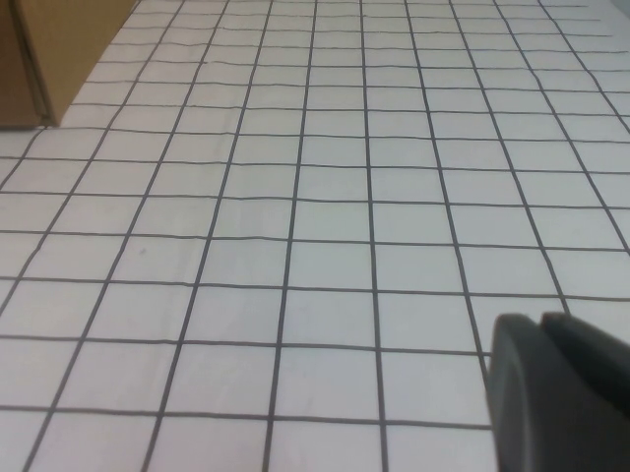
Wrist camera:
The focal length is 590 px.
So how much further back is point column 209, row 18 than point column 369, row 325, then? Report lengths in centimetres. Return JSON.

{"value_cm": 32.6}

